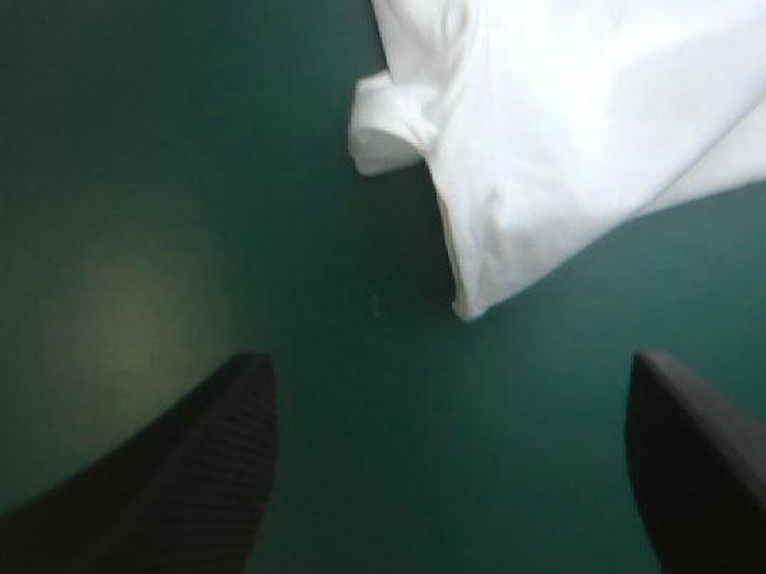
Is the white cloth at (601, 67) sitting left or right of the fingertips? right
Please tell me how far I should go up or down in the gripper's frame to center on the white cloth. up 35 millimeters
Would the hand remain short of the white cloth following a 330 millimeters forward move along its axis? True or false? false
